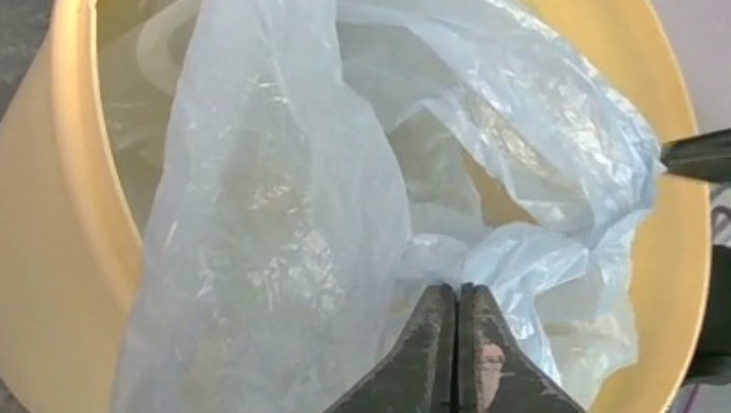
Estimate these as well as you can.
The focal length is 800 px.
[request] Which of point (276, 352) and point (661, 315) is at the front, depth-wise?
[reply] point (276, 352)
[request] Please give distance of point (276, 352) from point (263, 0).
[reply] 8.0cm
[request] So which is further, point (358, 349) or point (441, 347)?
[reply] point (358, 349)
[request] In this picture, how far from the camera is point (93, 73)?
[reply] 18.1cm
[request] What's the depth to point (210, 275)?
[reply] 16.6cm
[request] What distance separates point (263, 0) from the camera?
[reply] 18.6cm
